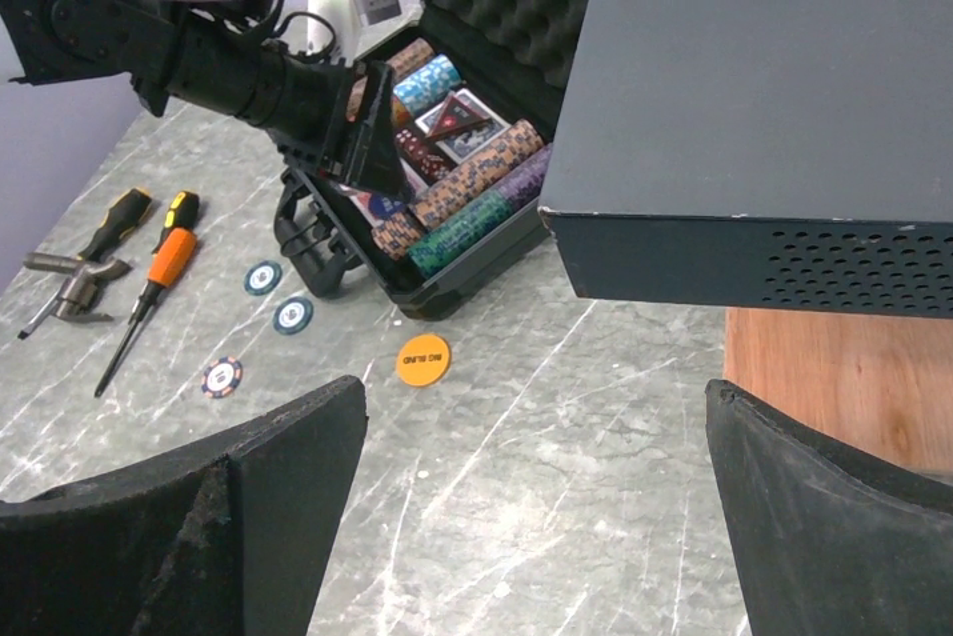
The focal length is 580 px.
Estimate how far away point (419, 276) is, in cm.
50.4
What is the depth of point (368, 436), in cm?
47.2
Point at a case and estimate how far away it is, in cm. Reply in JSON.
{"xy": [507, 40], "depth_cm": 56.5}
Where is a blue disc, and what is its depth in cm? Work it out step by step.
Position in the image: (295, 312)
Edges: (277, 331), (309, 300)
Span in pixels = sqrt((309 - 277)^2 + (331 - 300)^2) = 45 px
Real span ≈ 4.1 cm
Distance = focal length * real span / span in pixels = 580 * 4.1 / 45 = 52.8 cm
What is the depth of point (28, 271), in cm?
66.7
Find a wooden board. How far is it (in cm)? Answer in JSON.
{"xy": [949, 394], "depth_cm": 38.1}
